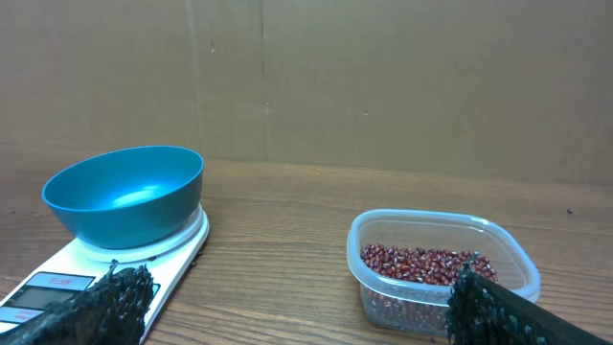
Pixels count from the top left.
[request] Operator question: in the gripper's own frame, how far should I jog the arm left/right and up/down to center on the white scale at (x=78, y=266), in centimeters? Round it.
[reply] 25cm to the left, then 16cm down
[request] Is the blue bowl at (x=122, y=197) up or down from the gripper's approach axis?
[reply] down
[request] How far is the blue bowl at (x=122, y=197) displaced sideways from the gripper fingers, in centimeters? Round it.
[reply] 25cm to the left
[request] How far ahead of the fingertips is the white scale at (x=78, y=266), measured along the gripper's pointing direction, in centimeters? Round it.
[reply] 19cm
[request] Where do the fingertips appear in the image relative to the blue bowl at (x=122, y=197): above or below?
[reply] below
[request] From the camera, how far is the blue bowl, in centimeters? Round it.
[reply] 42cm
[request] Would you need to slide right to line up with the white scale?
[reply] no
